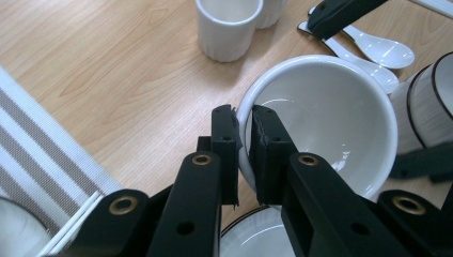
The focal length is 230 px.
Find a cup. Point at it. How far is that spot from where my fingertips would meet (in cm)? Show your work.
Where the fingertips would meet: pixel (247, 141), depth ≈ 11.2 cm
Cup: pixel (321, 123), depth ≈ 11.4 cm
Ahead = object depth − fingertip depth = 11.4 − 11.2 = 0.2 cm
Right of the fingertips ≈ 3.7 cm
Down from the fingertips ≈ -0.9 cm
Distance = √(ahead² + right² + down²) = √(0.2² + 3.7² + (-0.9)²) = 3.8 cm
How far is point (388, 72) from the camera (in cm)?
26.6
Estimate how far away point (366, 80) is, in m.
0.080
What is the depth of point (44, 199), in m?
0.210
